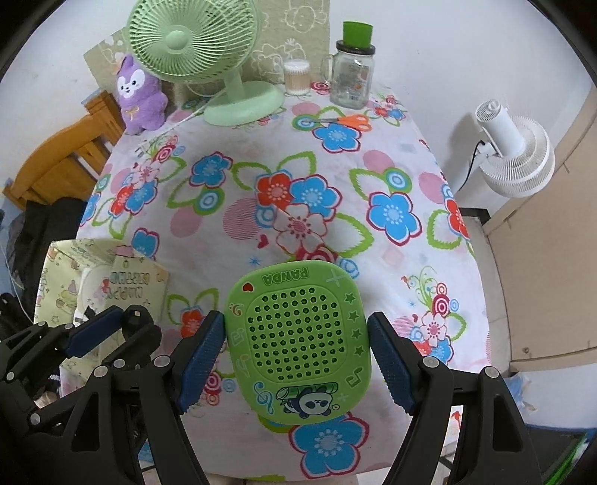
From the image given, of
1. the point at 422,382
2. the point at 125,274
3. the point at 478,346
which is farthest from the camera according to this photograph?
the point at 478,346

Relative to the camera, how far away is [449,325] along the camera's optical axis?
0.231 metres

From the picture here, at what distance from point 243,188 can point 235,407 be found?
0.286 metres

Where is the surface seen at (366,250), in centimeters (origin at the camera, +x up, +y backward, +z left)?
(0.6, -27.3, -8.6)

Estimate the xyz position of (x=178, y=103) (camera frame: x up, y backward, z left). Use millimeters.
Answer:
(398, -445, 309)

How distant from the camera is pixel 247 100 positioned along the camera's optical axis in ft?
1.249

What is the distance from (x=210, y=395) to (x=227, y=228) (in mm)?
211

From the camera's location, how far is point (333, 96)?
15.00 inches

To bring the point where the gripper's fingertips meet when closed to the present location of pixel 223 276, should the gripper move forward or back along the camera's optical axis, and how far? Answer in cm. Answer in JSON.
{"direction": "forward", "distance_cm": 13.9}

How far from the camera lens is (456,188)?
0.605 meters

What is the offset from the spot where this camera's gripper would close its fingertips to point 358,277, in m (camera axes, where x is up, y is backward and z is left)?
(0.011, -0.132, -0.071)

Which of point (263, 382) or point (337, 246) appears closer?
point (263, 382)

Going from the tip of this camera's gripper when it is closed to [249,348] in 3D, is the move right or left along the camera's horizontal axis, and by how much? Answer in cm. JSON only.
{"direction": "left", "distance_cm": 2.5}

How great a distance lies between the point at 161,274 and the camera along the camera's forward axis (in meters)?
0.246

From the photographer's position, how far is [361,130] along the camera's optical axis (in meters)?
0.360

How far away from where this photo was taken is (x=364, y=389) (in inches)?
4.12

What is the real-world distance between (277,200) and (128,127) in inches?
18.17

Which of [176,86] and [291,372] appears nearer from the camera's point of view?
[291,372]

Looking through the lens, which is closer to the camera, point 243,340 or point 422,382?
point 422,382

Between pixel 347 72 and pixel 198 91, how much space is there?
372 mm

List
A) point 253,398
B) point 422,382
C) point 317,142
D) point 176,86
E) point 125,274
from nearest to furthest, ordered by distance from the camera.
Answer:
point 422,382, point 253,398, point 125,274, point 317,142, point 176,86

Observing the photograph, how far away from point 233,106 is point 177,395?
1.573 ft

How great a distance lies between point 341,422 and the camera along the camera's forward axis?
0.199 metres

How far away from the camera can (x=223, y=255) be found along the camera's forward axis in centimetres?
27.9

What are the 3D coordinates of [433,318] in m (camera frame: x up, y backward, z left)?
(-0.076, -0.237, -0.167)

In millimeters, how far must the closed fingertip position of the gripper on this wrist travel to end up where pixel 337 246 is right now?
163

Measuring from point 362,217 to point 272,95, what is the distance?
325 millimetres
